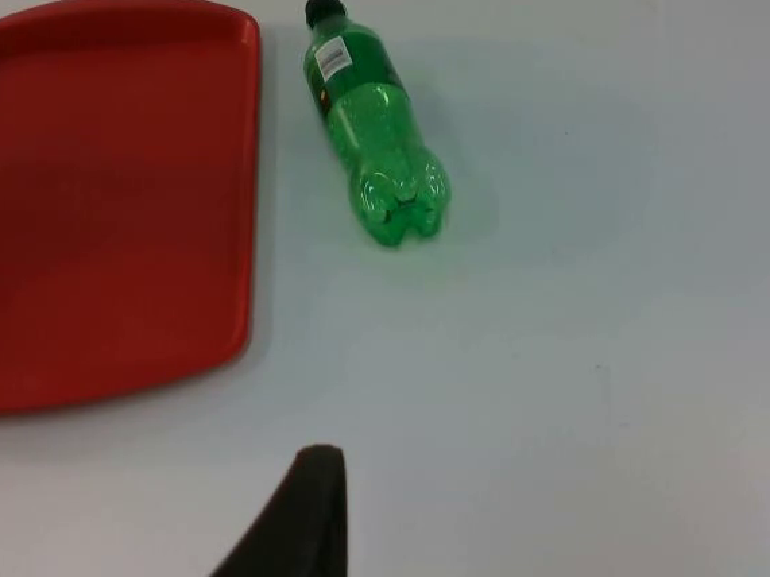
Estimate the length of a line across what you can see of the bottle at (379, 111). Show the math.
Actual span ≈ 5.5 cm
Edges: (331, 135), (407, 98)
Apparent span = √((407 − 331)² + (135 − 98)²) = 85 px
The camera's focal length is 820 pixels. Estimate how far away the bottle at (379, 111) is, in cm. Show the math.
Depth = focal length × actual span / apparent span = 820 × 5.5 / 85 = 53.1 cm
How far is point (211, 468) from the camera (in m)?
0.425
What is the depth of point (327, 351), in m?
0.469
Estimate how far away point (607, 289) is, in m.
0.487
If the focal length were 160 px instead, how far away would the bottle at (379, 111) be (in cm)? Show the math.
Depth = focal length × actual span / apparent span = 160 × 5.5 / 85 = 10.4 cm
